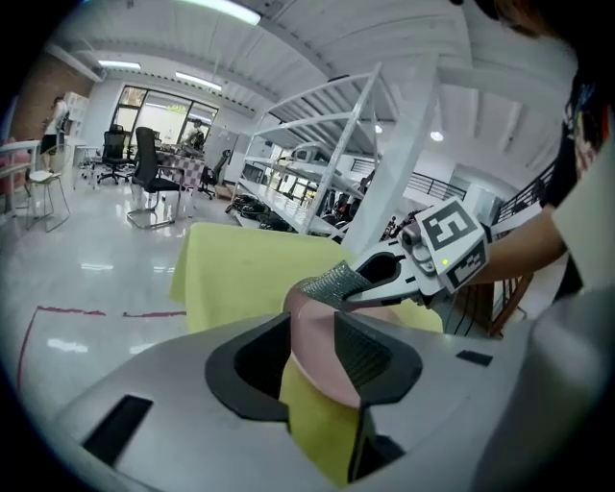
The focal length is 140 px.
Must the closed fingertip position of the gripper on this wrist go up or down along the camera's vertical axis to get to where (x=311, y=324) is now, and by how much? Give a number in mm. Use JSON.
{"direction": "down", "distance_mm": 77}

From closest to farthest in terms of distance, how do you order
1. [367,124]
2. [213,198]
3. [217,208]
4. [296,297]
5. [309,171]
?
[296,297] → [309,171] → [367,124] → [217,208] → [213,198]

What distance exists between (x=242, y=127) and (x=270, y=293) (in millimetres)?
5736

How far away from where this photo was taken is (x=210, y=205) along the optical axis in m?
2.395

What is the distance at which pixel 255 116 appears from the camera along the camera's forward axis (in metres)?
3.792

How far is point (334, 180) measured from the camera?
1.041 metres

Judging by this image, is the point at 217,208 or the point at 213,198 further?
the point at 213,198

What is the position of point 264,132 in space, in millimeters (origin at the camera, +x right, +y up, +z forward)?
(-636, 1567, 1686)

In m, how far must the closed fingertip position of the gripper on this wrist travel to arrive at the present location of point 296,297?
0.140

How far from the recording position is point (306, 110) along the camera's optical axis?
1.544 m

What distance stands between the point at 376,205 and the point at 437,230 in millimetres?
1076

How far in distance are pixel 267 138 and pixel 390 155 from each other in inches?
76.77

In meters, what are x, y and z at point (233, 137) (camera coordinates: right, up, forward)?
(-2.535, 3.485, 3.802)

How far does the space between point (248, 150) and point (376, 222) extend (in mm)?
2327

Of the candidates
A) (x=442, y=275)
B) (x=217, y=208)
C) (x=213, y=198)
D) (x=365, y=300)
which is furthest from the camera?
(x=213, y=198)

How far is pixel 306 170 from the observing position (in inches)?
40.76

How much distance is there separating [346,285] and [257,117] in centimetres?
597.4

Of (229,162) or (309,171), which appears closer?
(309,171)

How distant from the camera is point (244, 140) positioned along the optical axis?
4073 millimetres

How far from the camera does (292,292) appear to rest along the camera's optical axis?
0.247 meters

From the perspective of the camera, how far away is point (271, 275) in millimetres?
297

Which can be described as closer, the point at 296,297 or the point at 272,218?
the point at 296,297

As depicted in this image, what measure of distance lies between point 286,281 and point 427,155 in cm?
758.6

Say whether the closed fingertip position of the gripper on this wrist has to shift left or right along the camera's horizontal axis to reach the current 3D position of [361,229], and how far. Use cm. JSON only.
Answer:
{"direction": "right", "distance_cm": 43.0}

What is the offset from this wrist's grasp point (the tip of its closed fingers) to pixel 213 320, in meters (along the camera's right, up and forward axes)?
(-0.129, -0.044, 0.040)

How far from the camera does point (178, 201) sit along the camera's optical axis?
4.303 feet

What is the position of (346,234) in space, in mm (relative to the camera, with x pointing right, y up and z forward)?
(328, 78, 1283)
